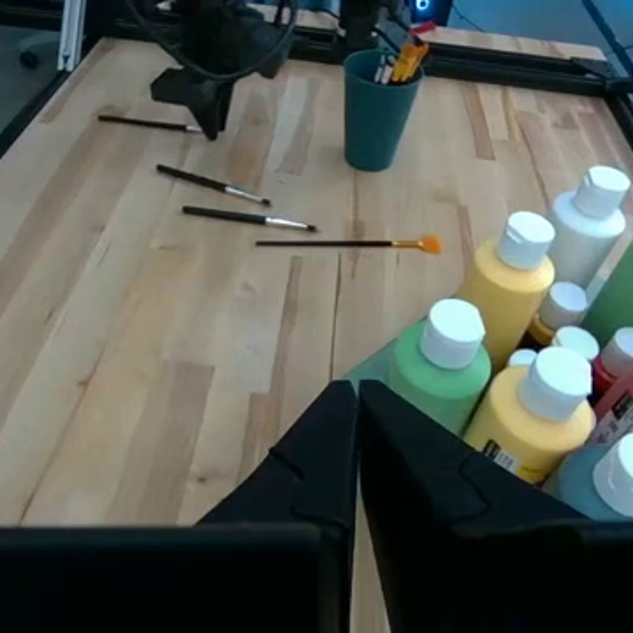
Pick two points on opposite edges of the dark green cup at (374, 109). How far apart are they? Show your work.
Physical size: about 6.6 cm
Opposite edges: (345, 109), (410, 109)
Size in pixels = 410 - 345 = 65 px
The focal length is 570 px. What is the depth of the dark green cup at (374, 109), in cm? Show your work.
Depth = focal length * physical size / size in pixels = 570 * 6.6 / 65 = 57.9 cm
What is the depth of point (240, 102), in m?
0.71
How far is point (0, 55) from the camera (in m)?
2.44
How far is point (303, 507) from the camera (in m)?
0.06
